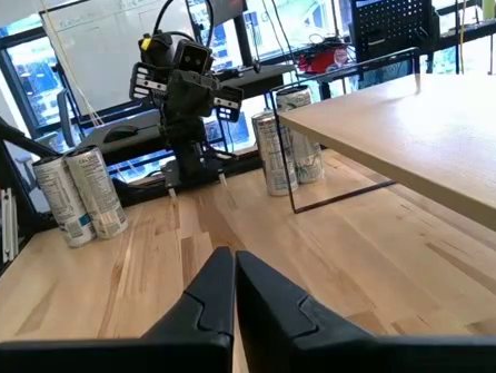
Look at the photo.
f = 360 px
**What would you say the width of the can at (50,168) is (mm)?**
52 mm

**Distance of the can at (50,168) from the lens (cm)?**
58.1 cm

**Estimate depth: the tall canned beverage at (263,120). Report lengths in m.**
0.564 m

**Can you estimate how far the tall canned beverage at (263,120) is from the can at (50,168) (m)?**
0.348 m

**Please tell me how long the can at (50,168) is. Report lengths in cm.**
15.9 cm

